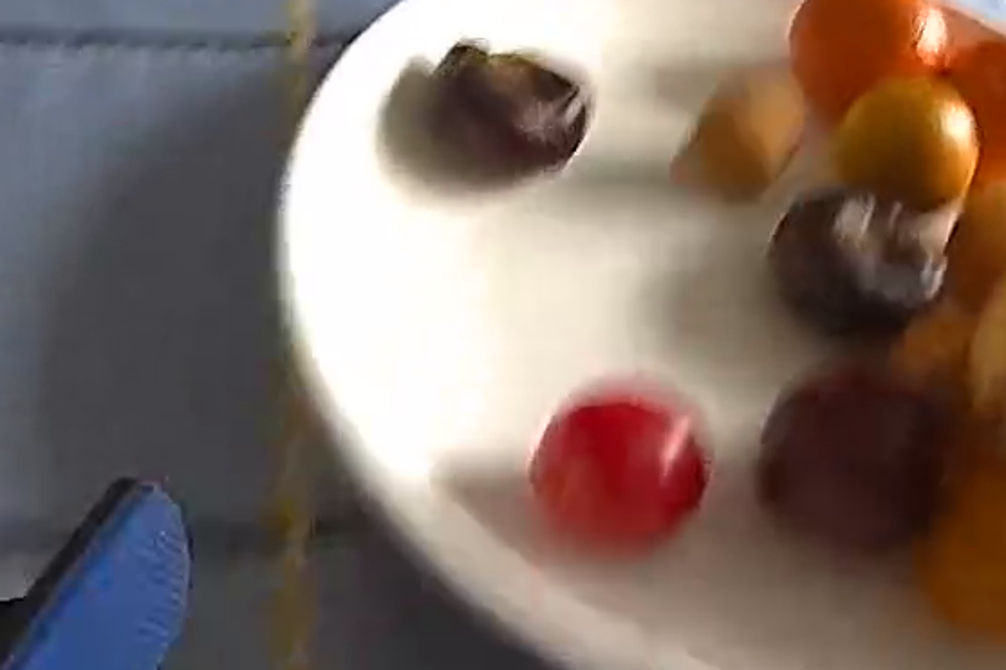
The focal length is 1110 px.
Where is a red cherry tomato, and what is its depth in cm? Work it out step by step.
Pixel: (622, 465)
Endpoints: (540, 435), (695, 512)
Size in the image = √((695 - 540)² + (512 - 435)²) = 173 px
Actual size ≈ 3.2 cm
Depth = focal length · actual size / size in the image = 1110 · 3.2 / 173 = 20.5 cm
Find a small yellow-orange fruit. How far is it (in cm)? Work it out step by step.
Pixel: (903, 141)
Endpoints: (848, 111), (976, 169)
Size in the image = √((976 - 848)² + (169 - 111)²) = 141 px
Actual size ≈ 3.8 cm
Depth = focal length · actual size / size in the image = 1110 · 3.8 / 141 = 29.9 cm
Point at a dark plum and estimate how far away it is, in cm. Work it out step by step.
Pixel: (851, 454)
Endpoints: (831, 543), (873, 360)
Size in the image = √((873 - 831)² + (543 - 360)²) = 188 px
Actual size ≈ 3.6 cm
Depth = focal length · actual size / size in the image = 1110 · 3.6 / 188 = 21.3 cm
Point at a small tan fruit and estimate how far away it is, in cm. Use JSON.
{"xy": [750, 129], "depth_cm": 29.8}
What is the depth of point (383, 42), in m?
0.268
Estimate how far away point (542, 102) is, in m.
0.273
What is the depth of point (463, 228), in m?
0.265
